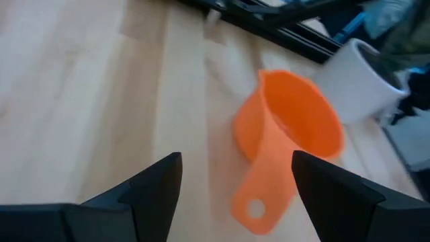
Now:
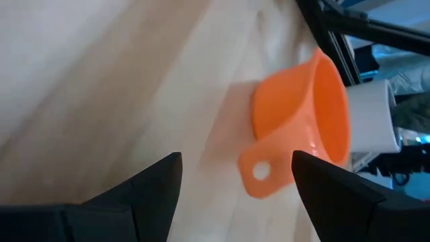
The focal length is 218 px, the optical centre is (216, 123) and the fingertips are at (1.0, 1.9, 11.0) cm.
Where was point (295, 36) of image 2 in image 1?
[252, 52]
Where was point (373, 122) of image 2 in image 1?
[363, 84]
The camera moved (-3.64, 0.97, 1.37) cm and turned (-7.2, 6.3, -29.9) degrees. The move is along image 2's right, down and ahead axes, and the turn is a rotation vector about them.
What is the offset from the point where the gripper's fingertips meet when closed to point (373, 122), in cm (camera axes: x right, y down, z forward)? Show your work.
Same point in image 1: (363, 84)
Lens distortion: small
Corrected for the turn = (363, 84) rotated by (7.2, -6.3, 29.9) degrees = (339, 129)
Parallax in x = 339 - 373 = -34 px
Pixels from centre = 339 - 216 = 123 px
Depth = (focal length * move right - pixels from centre * move ahead) / parallax = (218 * (-3.64) - 123 * 1.37) / (-34) = (-793.52 - 168.51) / (-34) = -962.03 / (-34) = 28.3 cm
Right of the camera ≈ 20.6 cm
Down from the camera ≈ -0.1 cm
Offset = (right, down, depth) - fingertips = (20.6, -0.1, 28.3) - (1.0, 1.9, 11.0) = (19.6, -2.0, 17.3) cm
Between the fingers? no
